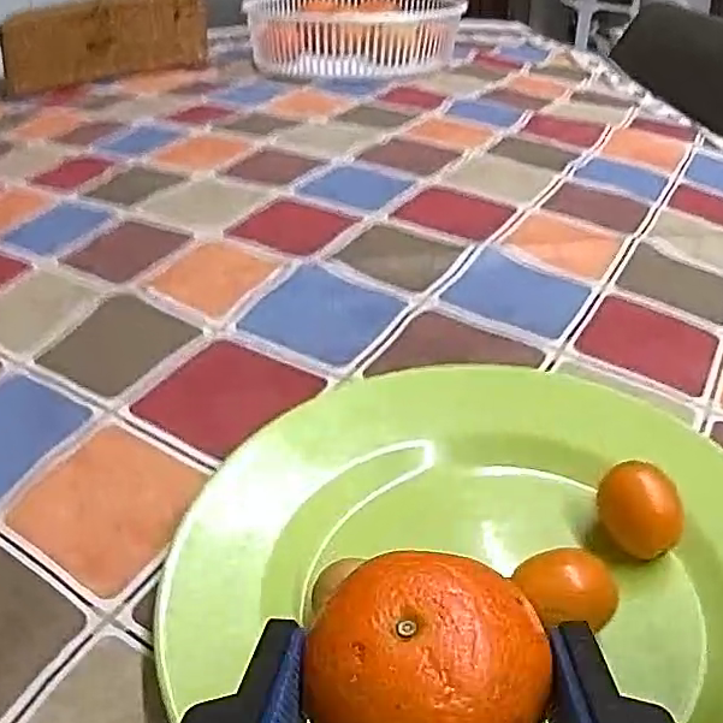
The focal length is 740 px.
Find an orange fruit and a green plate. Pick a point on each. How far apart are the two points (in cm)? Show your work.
Orange fruit: pixel (424, 663), depth ≈ 10.1 cm
Green plate: pixel (478, 462), depth ≈ 28.6 cm
Gap across the image ≈ 3.3 cm
Depth gap = 28.6 − 10.1 = 18.5 cm
Distance = √(gap across the image² + depth gap²) = √(3.3² + 18.5²) = 18.8 cm
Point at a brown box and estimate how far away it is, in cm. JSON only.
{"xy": [149, 28], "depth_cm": 72.1}
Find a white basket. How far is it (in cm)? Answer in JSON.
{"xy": [303, 43], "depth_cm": 72.5}
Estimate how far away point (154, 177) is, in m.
0.505
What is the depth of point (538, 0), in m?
1.994
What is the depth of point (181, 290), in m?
0.383
